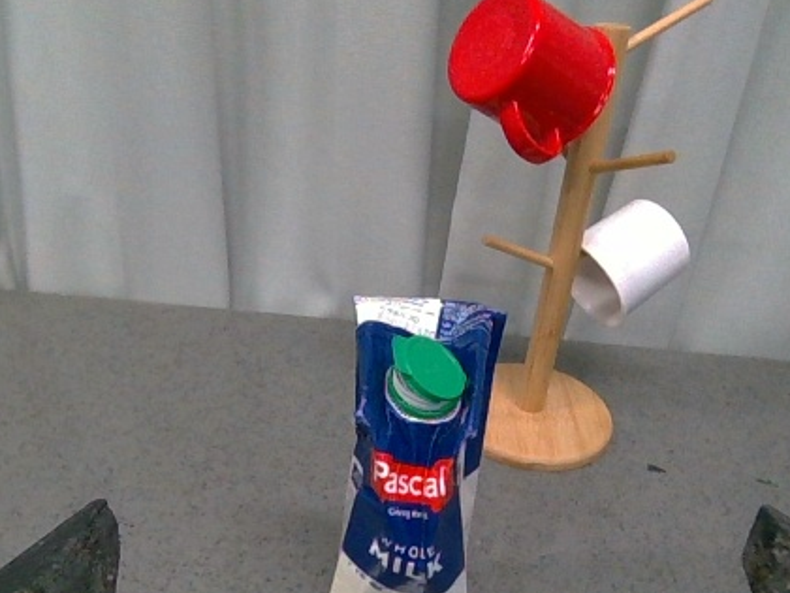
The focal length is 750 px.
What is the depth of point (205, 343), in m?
0.684
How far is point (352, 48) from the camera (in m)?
0.591
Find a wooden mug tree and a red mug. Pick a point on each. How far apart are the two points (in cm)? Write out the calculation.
Wooden mug tree: pixel (548, 422), depth ≈ 58.9 cm
Red mug: pixel (531, 68), depth ≈ 39.7 cm
Offset across the image ≈ 20.3 cm
Depth offset = 58.9 - 39.7 = 19.2 cm
Total distance = sqrt(offset across the image^2 + depth offset^2) = sqrt(20.3^2 + 19.2^2) = 27.9 cm
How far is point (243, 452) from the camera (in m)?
0.557
